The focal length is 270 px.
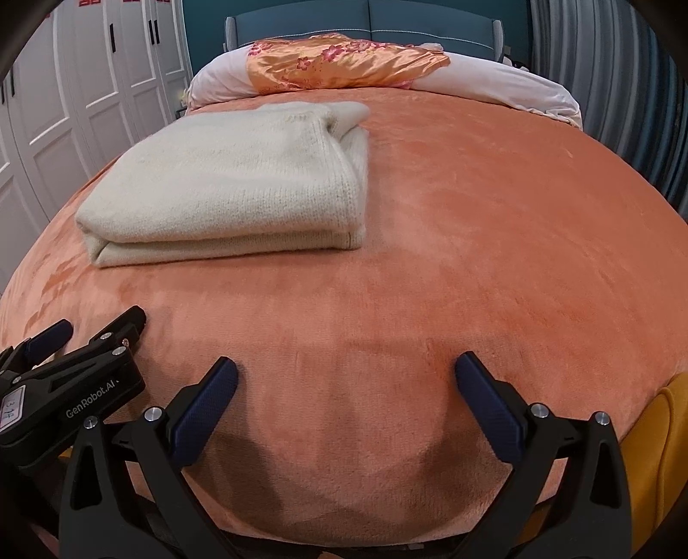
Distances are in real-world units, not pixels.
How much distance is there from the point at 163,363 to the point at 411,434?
0.410 ft

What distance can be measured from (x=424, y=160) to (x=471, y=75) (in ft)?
2.733

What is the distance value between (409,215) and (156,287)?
0.185 meters

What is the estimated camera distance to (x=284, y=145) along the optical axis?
0.162 metres

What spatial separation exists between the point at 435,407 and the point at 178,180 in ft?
0.662

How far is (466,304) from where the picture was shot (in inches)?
5.03

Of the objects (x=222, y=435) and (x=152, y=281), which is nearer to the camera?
(x=222, y=435)

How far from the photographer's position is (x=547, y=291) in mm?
129

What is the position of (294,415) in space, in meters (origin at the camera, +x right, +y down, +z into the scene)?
(-0.021, 0.056, 0.097)

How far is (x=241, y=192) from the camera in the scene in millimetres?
131

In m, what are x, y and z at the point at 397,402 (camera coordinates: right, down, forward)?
(0.022, 0.051, 0.099)

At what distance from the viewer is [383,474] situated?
0.080 metres

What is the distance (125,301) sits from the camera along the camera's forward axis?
0.139 m

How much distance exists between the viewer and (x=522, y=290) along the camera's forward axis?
13.1 centimetres

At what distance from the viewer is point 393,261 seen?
15.1 cm

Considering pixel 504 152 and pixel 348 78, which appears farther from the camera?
pixel 348 78

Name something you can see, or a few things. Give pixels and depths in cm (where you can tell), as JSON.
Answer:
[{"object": "small tag", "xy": [10, 415]}, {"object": "white wardrobe doors", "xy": [90, 86]}, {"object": "orange flowered pillow", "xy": [344, 59], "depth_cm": 71.5}]

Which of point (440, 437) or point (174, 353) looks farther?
point (174, 353)
